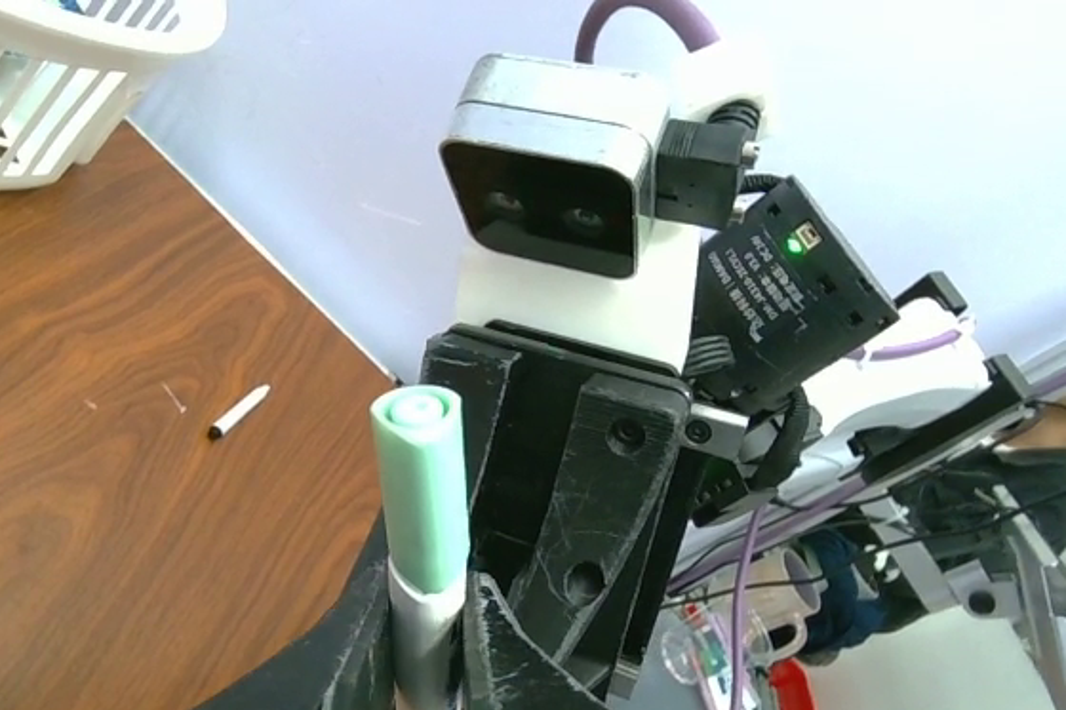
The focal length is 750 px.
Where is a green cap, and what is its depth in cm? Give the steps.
Pixel: (415, 419)
Edge pixels: (382, 492), (466, 486)
Size in pixels = sqrt((466 - 382)**2 + (492 - 486)**2) = 84 px
Actual size ~ 1.2 cm
Distance = focal length * actual size / size in pixels = 750 * 1.2 / 84 = 10.7 cm
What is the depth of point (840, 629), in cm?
131.8
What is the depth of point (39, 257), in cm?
48.8
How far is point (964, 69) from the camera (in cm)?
55.0
